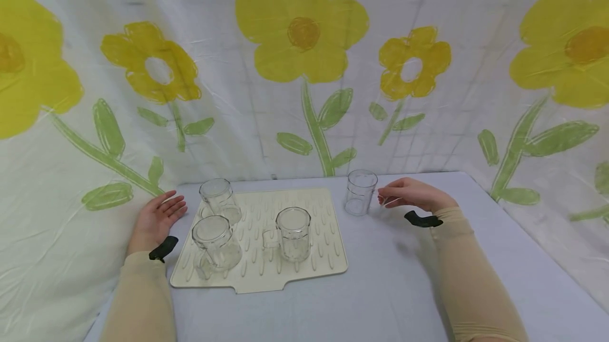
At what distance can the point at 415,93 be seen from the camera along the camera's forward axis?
594 mm

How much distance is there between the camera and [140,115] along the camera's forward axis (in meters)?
0.55

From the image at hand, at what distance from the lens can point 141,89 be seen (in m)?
0.51

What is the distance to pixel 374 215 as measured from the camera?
2.067ft

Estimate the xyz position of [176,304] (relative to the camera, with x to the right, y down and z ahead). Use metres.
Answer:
(-0.269, 0.302, 0.460)

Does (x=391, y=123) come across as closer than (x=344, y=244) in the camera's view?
No

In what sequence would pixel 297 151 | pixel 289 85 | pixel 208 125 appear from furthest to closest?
pixel 297 151, pixel 208 125, pixel 289 85

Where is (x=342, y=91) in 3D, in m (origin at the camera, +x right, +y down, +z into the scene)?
(0.088, -0.226, 0.573)

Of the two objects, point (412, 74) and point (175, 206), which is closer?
point (412, 74)

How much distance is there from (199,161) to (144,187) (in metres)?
0.16

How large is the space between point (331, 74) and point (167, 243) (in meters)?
0.57

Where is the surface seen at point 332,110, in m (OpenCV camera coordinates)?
(0.065, -0.183, 0.609)

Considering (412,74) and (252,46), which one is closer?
(252,46)

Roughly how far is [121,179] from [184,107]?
0.23m

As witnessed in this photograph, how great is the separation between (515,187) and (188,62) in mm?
878

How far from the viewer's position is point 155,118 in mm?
560

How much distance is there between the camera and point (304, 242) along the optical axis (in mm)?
522

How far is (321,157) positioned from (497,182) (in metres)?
0.51

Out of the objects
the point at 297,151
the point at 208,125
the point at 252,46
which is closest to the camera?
the point at 252,46

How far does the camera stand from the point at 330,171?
76.1 cm

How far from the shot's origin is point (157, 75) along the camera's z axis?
0.50m

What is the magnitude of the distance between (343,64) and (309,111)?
150 millimetres

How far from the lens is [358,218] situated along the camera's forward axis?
24.67 inches
